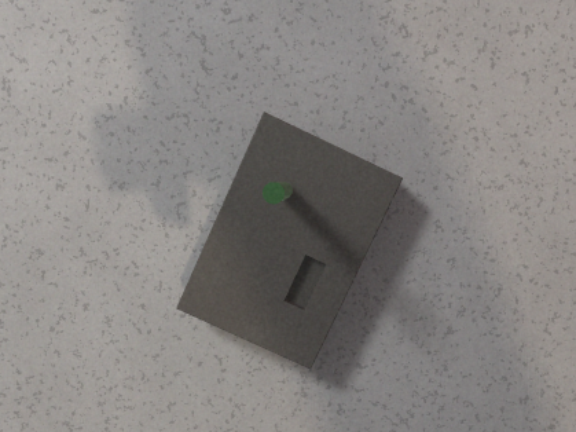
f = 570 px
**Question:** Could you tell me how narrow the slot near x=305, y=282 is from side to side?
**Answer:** approx. 0.4 in

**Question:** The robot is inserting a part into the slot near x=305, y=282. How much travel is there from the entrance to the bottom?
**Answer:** approx. 0.2 in

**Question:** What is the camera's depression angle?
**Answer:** approx. 86°

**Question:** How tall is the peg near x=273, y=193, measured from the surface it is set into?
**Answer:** approx. 2.5 in

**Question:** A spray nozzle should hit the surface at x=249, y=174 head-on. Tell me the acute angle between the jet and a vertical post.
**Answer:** approx. 0°

